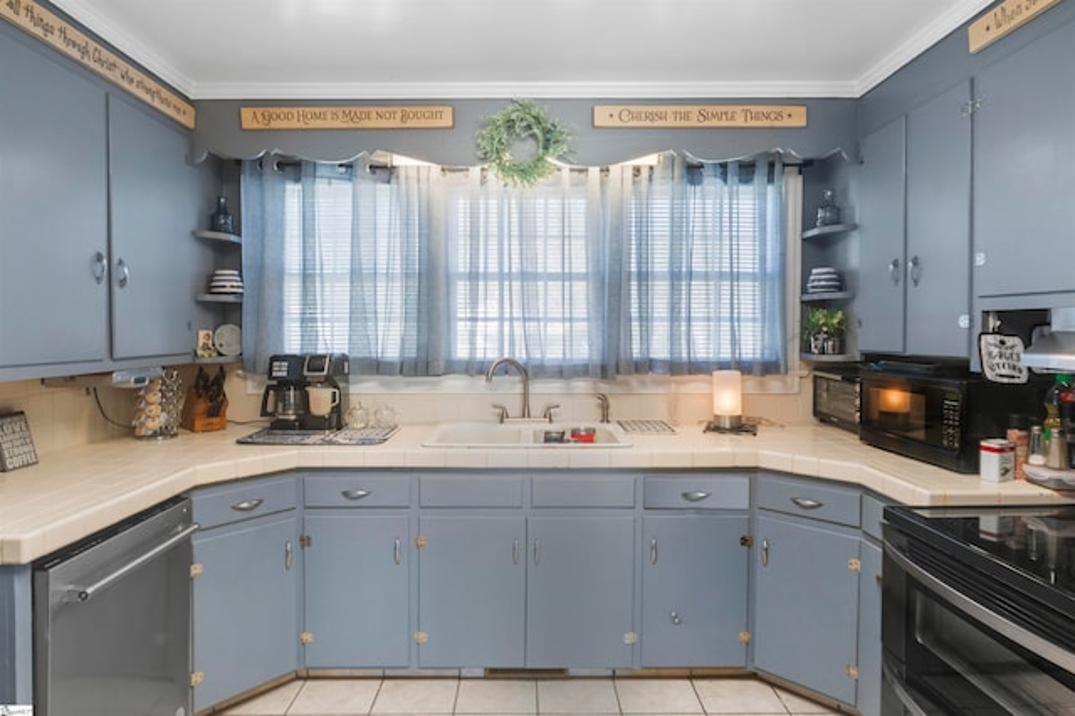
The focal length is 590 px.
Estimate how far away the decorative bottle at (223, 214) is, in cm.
277.0
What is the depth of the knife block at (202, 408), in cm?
273.0
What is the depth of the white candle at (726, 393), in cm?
268.8
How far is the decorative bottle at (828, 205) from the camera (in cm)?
271.7
